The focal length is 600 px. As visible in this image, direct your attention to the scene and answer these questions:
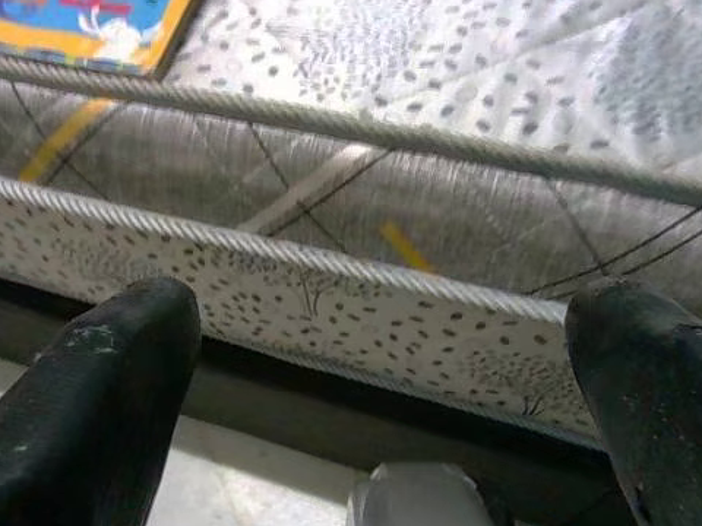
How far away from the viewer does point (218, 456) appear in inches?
23.46

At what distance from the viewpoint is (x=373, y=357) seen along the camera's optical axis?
0.382 meters

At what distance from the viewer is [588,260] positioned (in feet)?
0.855

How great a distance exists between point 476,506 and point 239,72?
0.789ft

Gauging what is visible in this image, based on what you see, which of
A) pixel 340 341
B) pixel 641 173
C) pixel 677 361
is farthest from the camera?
pixel 340 341

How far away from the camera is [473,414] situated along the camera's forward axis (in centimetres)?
40.8

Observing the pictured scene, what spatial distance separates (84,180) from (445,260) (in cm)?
20.5

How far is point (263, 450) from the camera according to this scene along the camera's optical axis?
598mm

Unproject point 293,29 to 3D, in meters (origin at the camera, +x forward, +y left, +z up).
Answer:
(0.325, 0.031, 0.126)

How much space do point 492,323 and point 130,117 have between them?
0.694 feet

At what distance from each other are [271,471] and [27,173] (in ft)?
1.218

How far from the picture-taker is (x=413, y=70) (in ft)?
0.978

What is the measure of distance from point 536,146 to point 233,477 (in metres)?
0.461

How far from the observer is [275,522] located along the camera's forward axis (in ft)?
1.838

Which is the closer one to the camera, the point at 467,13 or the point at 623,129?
the point at 623,129

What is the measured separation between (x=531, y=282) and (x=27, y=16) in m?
0.302

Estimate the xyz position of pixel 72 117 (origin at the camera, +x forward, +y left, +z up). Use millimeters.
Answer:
(315, 147, 77)

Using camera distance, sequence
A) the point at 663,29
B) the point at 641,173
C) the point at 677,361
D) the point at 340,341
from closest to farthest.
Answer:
the point at 677,361 → the point at 641,173 → the point at 663,29 → the point at 340,341

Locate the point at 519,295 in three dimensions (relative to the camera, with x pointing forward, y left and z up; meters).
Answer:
(0.284, -0.080, -0.016)

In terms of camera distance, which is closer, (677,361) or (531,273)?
(677,361)

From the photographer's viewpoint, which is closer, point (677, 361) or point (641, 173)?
point (677, 361)

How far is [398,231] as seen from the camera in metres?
0.285

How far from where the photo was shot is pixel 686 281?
25.0 cm
